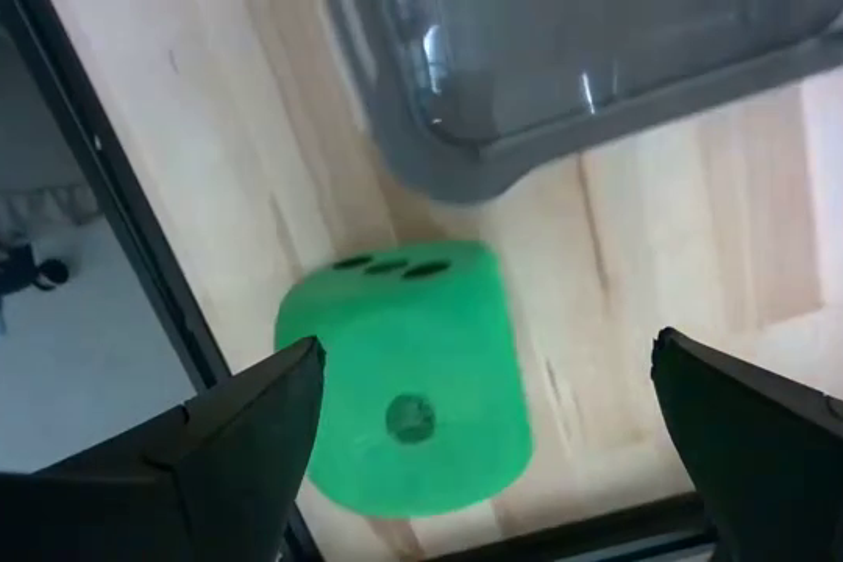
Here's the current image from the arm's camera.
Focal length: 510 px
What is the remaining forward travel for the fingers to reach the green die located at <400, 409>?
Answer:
1.6 inches.
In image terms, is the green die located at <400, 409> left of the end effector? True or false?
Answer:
True.
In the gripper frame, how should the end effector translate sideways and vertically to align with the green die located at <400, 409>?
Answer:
1.1 inches to the left and 1.6 inches down.
